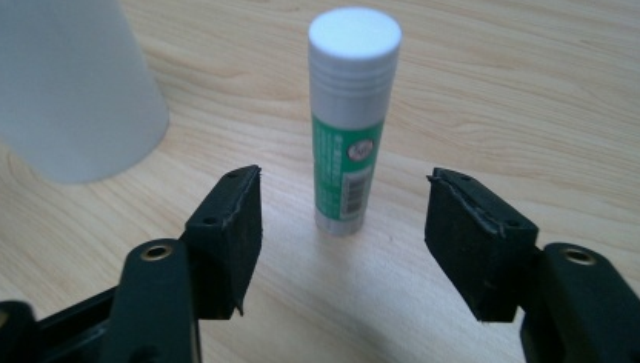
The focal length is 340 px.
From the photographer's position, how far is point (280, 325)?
137 millimetres

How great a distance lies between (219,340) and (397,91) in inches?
7.09

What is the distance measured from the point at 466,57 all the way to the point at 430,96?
2.27 inches

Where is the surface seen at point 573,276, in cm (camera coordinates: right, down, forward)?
(4.7, 1.8, 6.2)

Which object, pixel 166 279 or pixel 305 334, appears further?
pixel 305 334

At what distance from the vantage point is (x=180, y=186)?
0.588 ft

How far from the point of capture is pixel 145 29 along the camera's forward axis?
275mm

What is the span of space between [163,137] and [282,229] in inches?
3.88

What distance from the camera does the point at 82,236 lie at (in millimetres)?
162

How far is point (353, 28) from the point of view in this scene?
0.289ft

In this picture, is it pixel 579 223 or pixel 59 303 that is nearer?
pixel 59 303

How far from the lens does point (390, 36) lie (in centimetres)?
8.6

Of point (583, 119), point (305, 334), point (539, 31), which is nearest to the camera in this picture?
point (305, 334)

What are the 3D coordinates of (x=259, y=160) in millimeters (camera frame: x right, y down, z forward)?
(-34, -12, 190)

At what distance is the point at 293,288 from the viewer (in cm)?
14.6

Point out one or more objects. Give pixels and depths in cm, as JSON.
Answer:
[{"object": "cup", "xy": [65, 82], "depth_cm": 14.0}, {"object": "glue stick", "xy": [350, 119], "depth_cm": 9.9}]

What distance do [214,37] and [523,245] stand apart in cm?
26.7

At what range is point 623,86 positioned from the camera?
22.8cm
